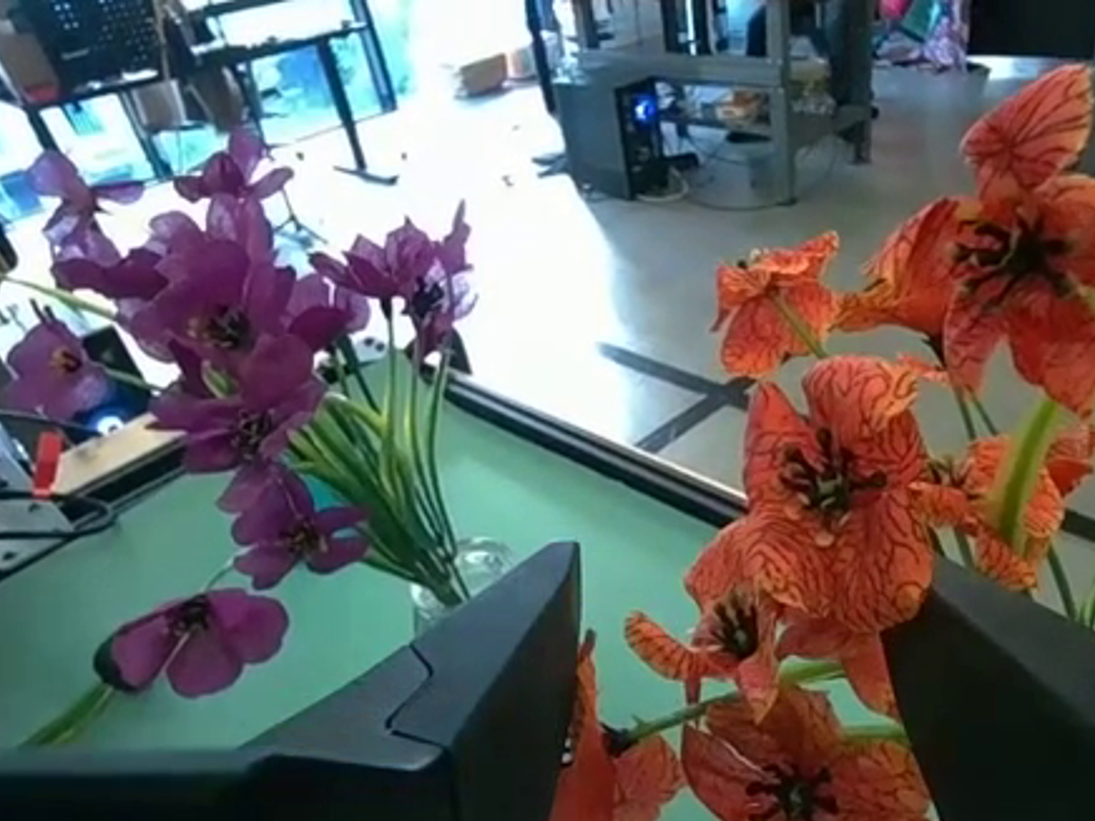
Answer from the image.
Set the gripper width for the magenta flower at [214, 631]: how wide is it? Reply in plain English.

A grasp on the magenta flower at [214, 631] requires a jaw opening of about 0.9 in.

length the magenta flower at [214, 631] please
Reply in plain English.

Physically, the magenta flower at [214, 631] is about 1.5 in in length.

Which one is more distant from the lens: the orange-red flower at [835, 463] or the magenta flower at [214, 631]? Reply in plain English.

Given the orange-red flower at [835, 463] and the magenta flower at [214, 631], the farther one from the lens is the magenta flower.

